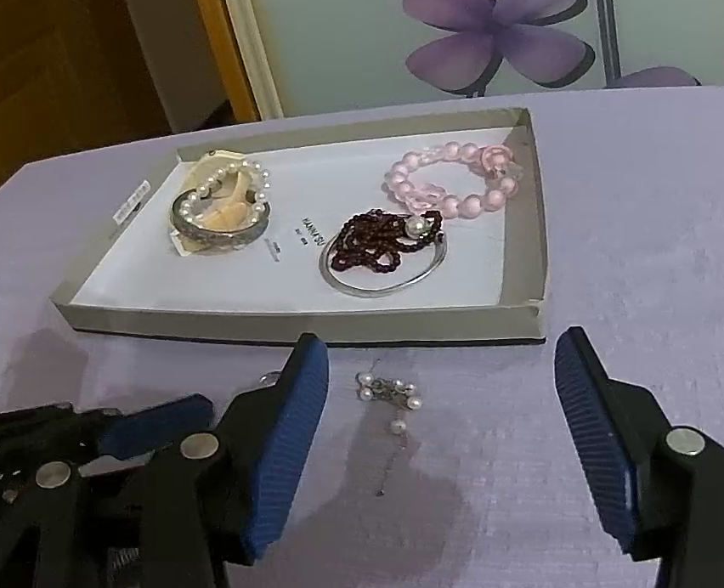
**How far does pixel 636,9 lie from the point of view of this shot? Reply in plain English.**
58.3 cm.

**Depth reading at pixel 511,41? Reply in plain English.**
I'd say 67.2 cm.

**Camera-to-pixel 189,107 range? Reply in plain English.**
The depth is 222.4 cm.

**Give me the depth of pixel 135,395. Reply in plain English.**
26.4 cm from the camera.

**What's the z-distance of pixel 217,344 from the camera? Reply in plain English.**
About 27.9 cm.

**Is the separation between pixel 112,65 and the camera under 90 cm? (yes/no)**
no

**What's the camera depth reading for pixel 200,562? Reply in plain English.**
Looks like 6.1 cm.

**Quick check: how far is pixel 200,562 from pixel 112,65? Reply in plain English.**
It comes to 198.2 cm.

